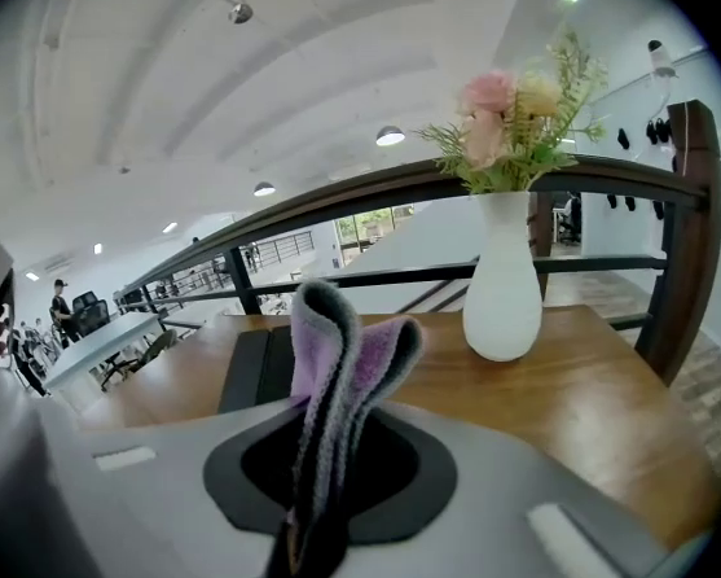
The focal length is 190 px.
What depth would a depth sensor at the camera report for pixel x=268, y=157? about 463.8 cm
Need the farther of pixel x=351, y=195 and pixel x=290, y=162 from the camera. pixel x=290, y=162
Depth of pixel x=179, y=347 from the viewer? about 41.7 cm
How much distance lies between pixel x=256, y=342 and pixel x=385, y=262, point to point? about 193.8 cm
Pixel x=215, y=342 — depth? about 42.8 cm
How far would I have to move to get from pixel x=215, y=342 to pixel x=290, y=162 in a straight line? about 642.8 cm
Less than 400 cm between the lens and pixel x=385, y=262? Write 1 for yes and 0 for no. 1
How far from pixel x=351, y=195 is pixel x=268, y=157? about 604.2 cm
